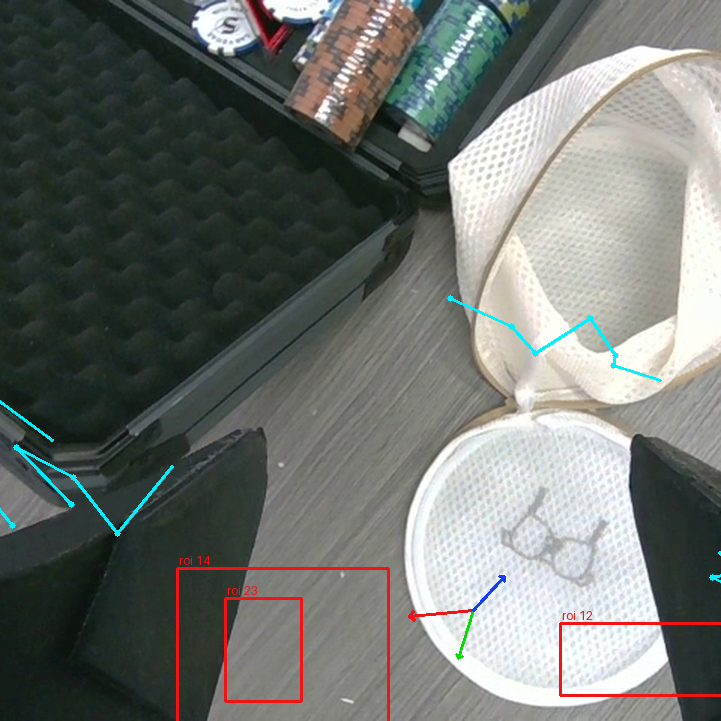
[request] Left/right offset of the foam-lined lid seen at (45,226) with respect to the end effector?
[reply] 182 millimetres left
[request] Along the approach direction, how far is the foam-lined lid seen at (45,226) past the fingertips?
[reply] 151 millimetres
